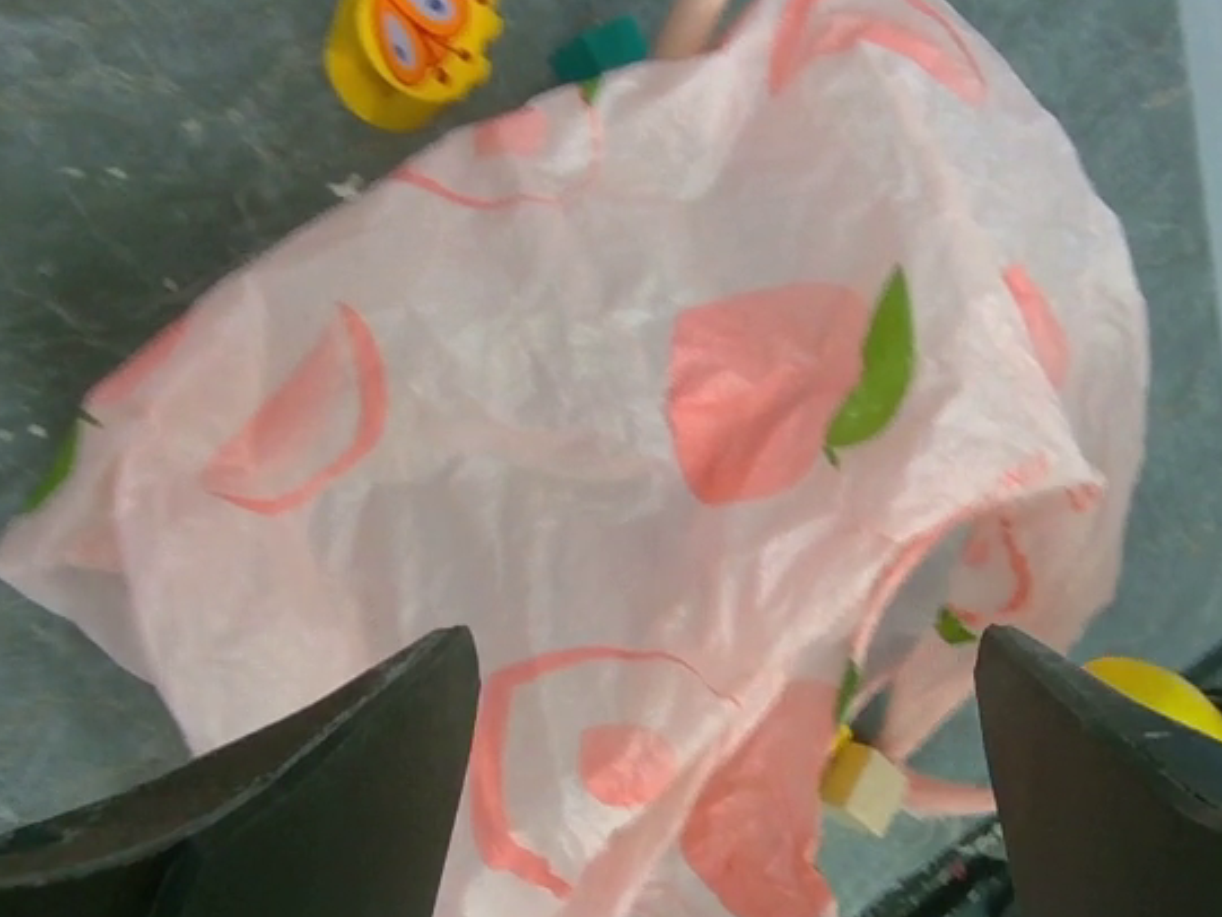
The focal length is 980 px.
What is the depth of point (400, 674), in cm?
11.9
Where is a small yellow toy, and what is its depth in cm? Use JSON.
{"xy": [416, 37], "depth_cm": 30.1}
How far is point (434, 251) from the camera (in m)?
0.231
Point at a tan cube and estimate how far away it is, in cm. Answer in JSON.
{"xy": [866, 782], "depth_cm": 42.8}
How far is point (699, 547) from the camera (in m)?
0.259
